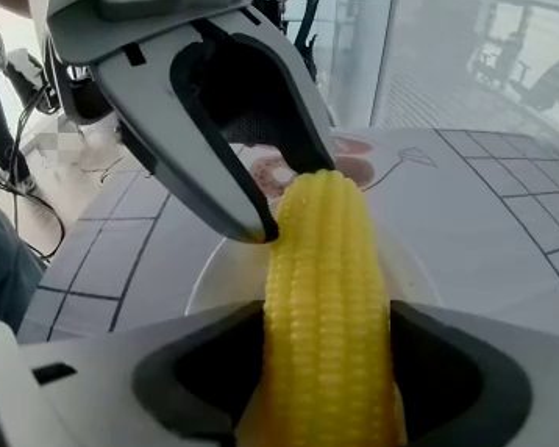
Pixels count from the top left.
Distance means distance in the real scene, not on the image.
As the crow flies, pixel (502, 71) to pixel (363, 47) is 93 centimeters.
As the crow flies, pixel (472, 103) to pixel (192, 224) is 59 centimeters.
As the crow flies, pixel (347, 230) to pixel (498, 61) is 53 centimeters.
